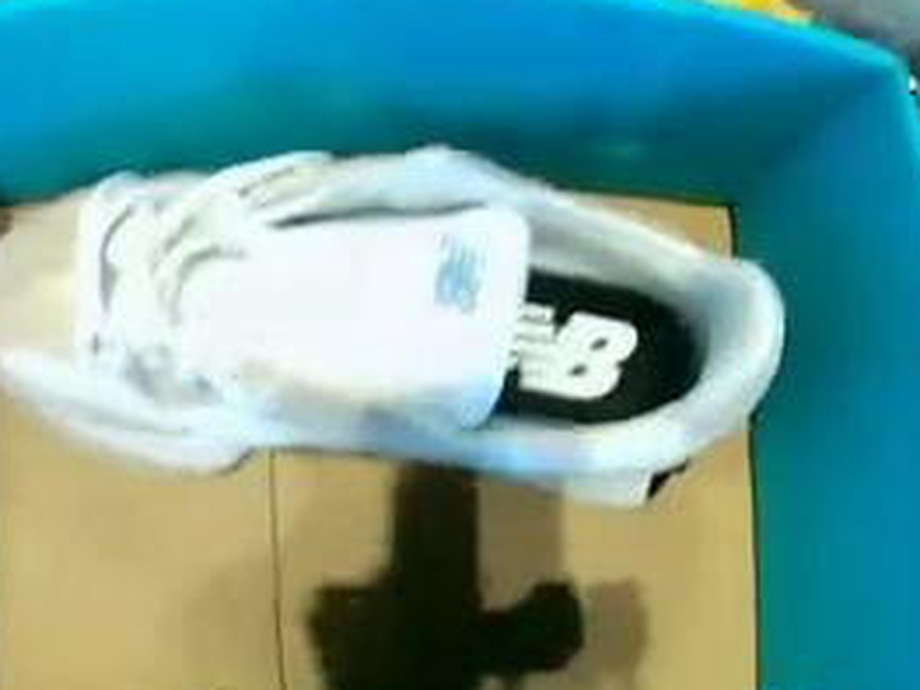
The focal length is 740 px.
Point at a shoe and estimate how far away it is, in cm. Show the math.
Pixel: (418, 306)
Opposite edges: (364, 449), (386, 156)
Apparent span = √((386 − 364)² + (449 − 156)²) = 294 px
True span ≈ 8.5 cm
Depth = focal length × true span ÷ apparent span = 740 × 8.5 ÷ 294 = 21.4 cm
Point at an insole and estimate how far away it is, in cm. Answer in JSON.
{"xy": [596, 359], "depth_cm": 26.7}
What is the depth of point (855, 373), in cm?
25.0
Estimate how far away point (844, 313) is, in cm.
25.4
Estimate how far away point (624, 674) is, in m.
0.304
